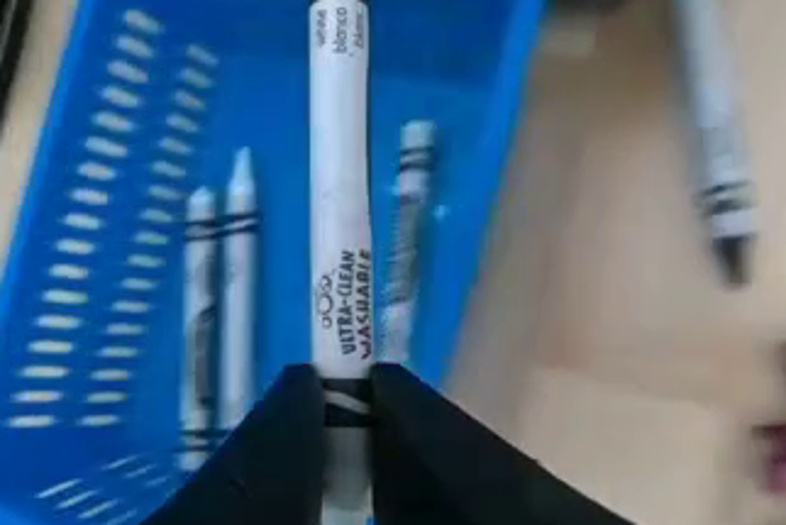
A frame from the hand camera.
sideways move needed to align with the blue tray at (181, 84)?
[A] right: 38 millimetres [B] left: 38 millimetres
[B]
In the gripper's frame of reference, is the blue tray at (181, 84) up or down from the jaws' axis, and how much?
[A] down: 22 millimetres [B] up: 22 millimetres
[B]
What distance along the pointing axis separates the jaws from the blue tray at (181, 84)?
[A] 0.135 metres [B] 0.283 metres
[A]
